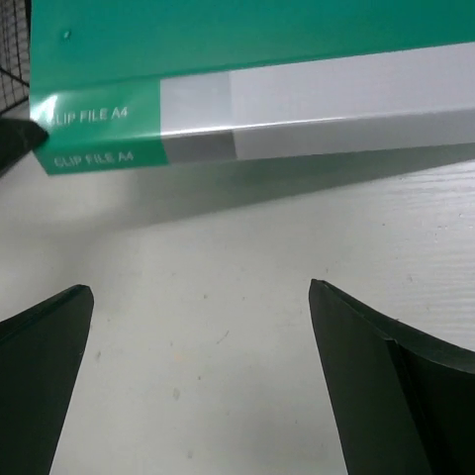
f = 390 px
Compared with the fingertips, the thin green folder sits off to the side by fifty-five millimetres to the left.
